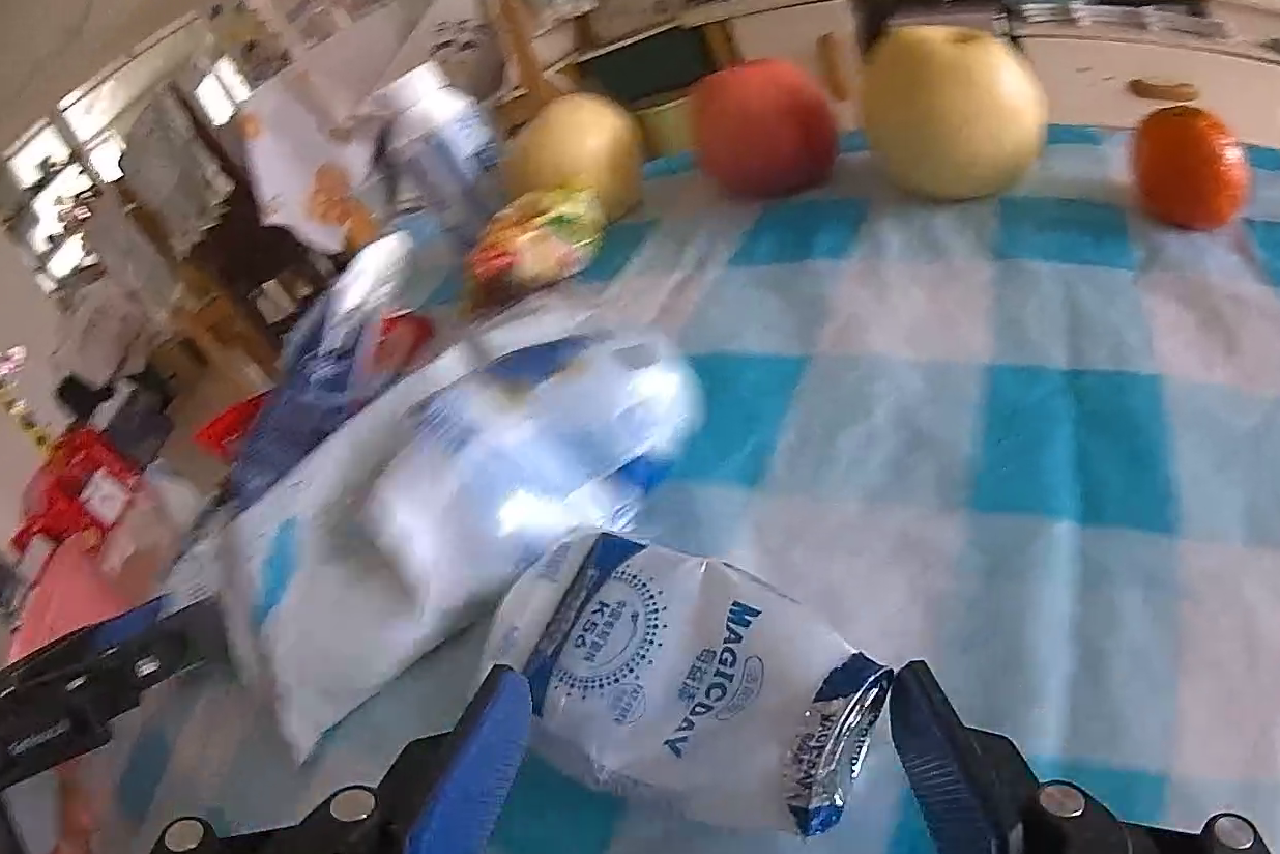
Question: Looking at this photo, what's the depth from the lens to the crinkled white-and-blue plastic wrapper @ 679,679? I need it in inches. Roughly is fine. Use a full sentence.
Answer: From the viewpoint of this photo, the crinkled white-and-blue plastic wrapper @ 679,679 is 5 inches away.

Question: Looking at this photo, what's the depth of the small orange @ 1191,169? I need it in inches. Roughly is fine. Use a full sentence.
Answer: From the viewpoint of this photo, the small orange @ 1191,169 is 6 inches away.

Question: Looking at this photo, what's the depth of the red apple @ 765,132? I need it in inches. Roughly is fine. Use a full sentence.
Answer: From the viewpoint of this photo, the red apple @ 765,132 is 10 inches away.

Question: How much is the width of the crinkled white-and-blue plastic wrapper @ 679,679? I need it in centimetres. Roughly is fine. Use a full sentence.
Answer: To grasp the crinkled white-and-blue plastic wrapper @ 679,679, the gripper must open about 5 centimetres.

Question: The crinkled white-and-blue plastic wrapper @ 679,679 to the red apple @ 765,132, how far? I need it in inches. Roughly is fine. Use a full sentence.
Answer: The red apple @ 765,132 lies at a distance from the crinkled white-and-blue plastic wrapper @ 679,679 of about 10 inches.

